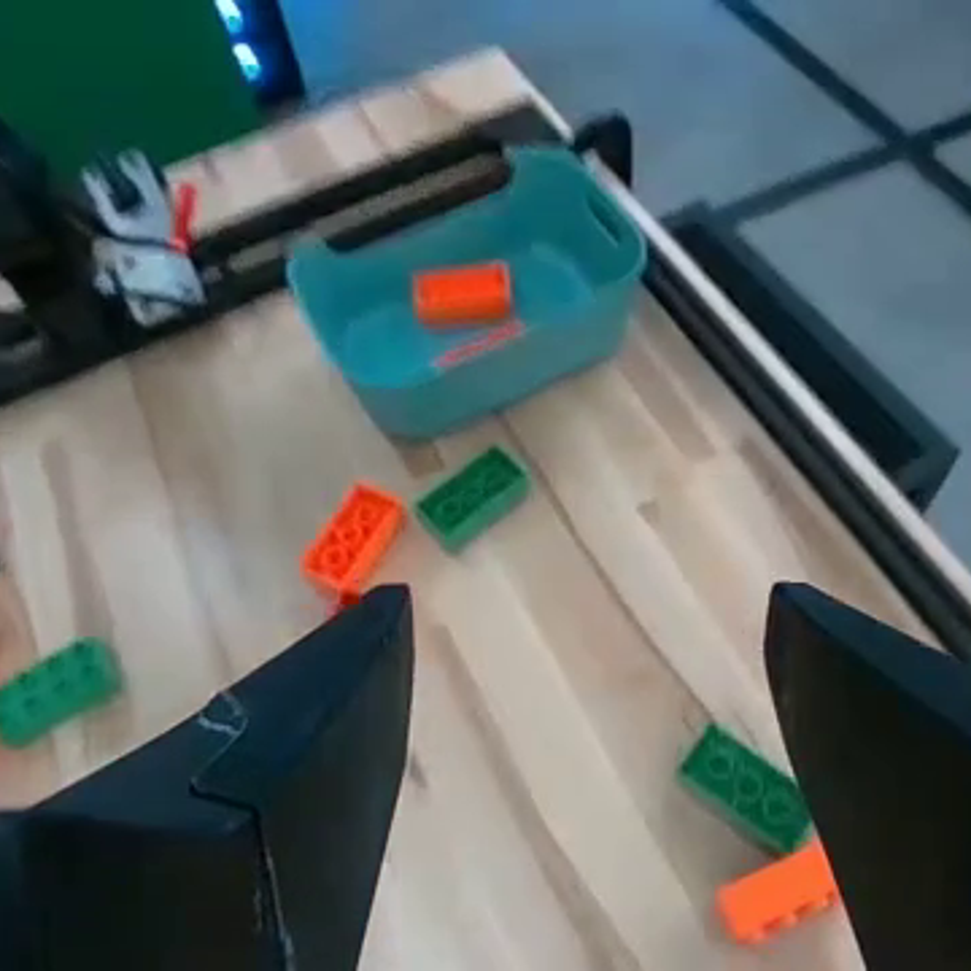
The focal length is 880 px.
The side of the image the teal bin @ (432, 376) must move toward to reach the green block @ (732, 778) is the right.
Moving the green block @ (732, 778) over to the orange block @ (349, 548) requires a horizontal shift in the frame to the left.
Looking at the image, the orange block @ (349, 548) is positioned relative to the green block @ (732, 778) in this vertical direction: up.
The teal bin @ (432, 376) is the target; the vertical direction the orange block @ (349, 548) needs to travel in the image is up.
